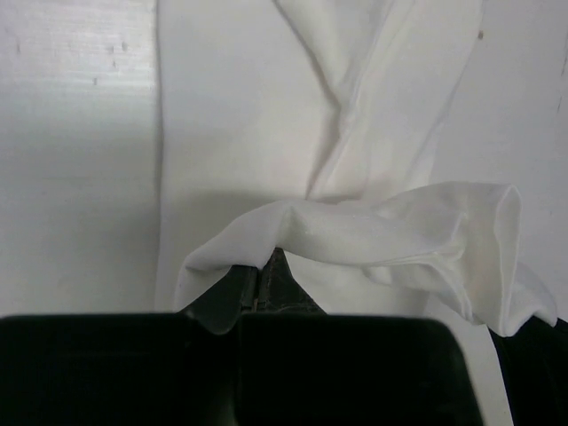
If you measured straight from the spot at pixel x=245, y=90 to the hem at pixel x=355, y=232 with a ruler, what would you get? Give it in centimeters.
12 cm
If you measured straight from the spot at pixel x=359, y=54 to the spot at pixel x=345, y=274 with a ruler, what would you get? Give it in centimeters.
16 cm
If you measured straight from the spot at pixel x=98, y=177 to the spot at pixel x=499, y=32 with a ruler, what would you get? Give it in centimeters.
32 cm
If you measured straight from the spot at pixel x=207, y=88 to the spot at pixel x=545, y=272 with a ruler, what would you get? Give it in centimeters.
42 cm
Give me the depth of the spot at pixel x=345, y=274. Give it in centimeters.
28 cm
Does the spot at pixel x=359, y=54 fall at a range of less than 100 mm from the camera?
no
